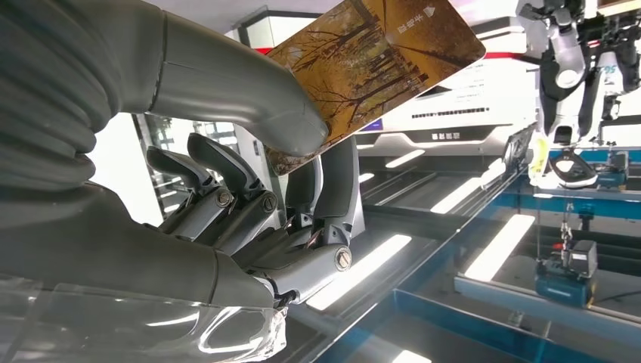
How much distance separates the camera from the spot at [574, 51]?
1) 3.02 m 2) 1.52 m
2
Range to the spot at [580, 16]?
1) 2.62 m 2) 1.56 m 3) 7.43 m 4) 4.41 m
2
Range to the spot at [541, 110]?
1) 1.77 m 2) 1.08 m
1
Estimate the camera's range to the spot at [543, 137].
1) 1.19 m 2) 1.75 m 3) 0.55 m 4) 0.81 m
2
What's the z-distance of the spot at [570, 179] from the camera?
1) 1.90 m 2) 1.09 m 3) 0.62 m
1
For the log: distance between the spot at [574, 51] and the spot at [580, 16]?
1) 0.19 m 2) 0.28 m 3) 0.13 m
1
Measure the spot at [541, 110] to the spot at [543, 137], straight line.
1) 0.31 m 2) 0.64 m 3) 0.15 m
3
